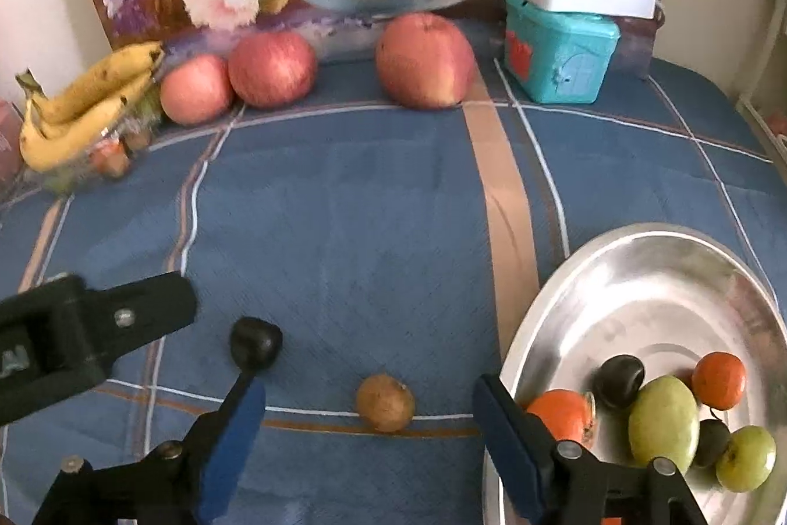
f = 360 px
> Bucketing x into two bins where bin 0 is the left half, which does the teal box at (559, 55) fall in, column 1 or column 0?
Column 1
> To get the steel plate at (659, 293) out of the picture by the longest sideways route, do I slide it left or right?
Left
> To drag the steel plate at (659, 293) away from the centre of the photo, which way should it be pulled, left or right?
Right
